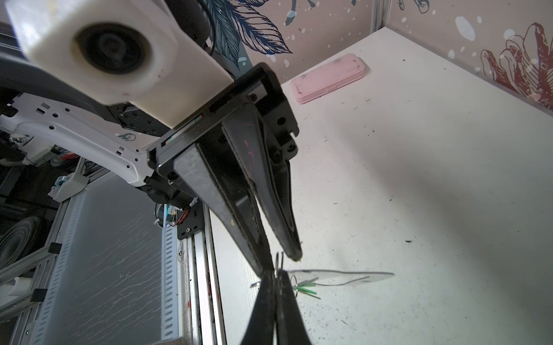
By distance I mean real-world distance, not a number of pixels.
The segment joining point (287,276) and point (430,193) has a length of 39.5 centimeters.
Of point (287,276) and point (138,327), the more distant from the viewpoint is point (138,327).
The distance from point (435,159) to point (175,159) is 46.6 centimeters.
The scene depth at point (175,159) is 12.6 centimeters.
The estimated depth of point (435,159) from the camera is 38.8 centimeters.
